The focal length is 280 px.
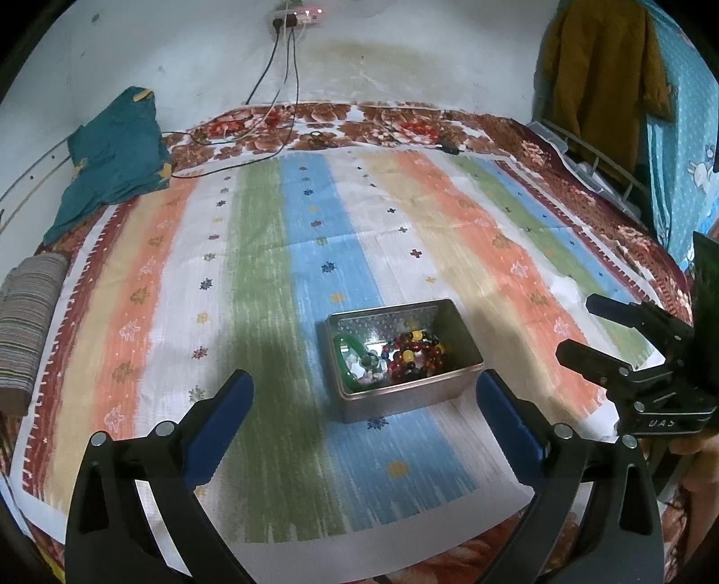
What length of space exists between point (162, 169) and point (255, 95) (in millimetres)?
435

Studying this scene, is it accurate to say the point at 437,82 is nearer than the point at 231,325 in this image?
No

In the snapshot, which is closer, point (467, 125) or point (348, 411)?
point (348, 411)

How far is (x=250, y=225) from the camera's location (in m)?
0.456

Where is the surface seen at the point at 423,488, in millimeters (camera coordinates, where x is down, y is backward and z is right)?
(181, -211, 56)

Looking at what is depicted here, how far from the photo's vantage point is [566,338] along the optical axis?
1.144 feet

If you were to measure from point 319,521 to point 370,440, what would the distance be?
0.098m

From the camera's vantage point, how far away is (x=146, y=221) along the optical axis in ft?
1.481

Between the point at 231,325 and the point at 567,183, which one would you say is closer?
the point at 231,325

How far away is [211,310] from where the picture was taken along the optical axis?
12.98 inches

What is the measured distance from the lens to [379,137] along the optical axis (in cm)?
78.6

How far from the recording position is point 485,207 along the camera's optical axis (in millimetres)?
576

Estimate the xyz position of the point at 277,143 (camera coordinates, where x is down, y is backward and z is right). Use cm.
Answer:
(-46.1, -71.3, -26.1)

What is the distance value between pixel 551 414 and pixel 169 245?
0.650 m

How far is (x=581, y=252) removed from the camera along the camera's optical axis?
1.716ft

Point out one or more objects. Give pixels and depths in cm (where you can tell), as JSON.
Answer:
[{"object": "floral bedspread", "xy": [369, 121], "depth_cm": 82.6}, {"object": "striped bolster", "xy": [27, 324]}, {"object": "teal garment", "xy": [113, 162]}, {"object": "open metal tin", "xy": [407, 396], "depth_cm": 24.0}, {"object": "striped cloth", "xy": [315, 252], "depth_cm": 42.4}, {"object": "green bangle", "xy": [344, 355]}]

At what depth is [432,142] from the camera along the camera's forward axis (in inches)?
32.30

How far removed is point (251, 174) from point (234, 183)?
54 millimetres
